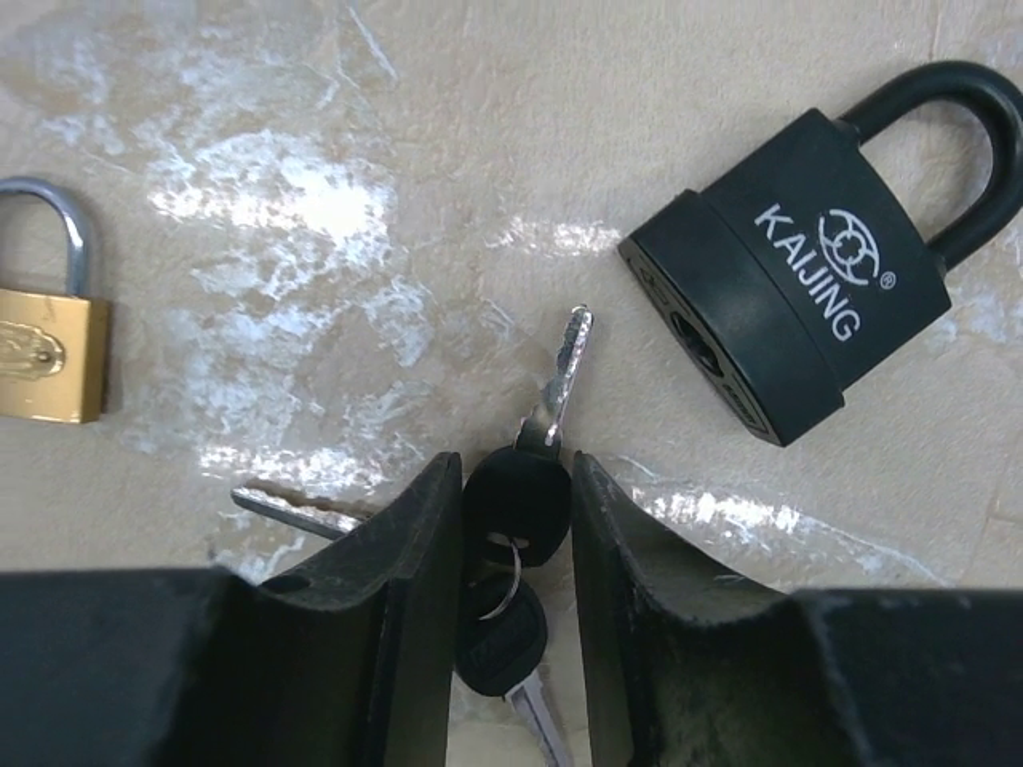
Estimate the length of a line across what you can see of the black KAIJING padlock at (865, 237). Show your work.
True size ≈ 5.1 cm
Endpoints: (782, 131), (932, 322)
Apparent size = √((932 - 782)² + (322 - 131)²) = 243 px
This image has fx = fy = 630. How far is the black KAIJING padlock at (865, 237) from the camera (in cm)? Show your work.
Distance from the camera = focal length · true size / apparent size = 630 · 5.1 / 243 = 13.2 cm
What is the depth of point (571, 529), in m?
0.158
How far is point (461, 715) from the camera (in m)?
0.170
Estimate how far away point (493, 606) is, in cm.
15.0
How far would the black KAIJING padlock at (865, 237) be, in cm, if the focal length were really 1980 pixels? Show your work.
Distance from the camera = focal length · true size / apparent size = 1980 · 5.1 / 243 = 41.6 cm
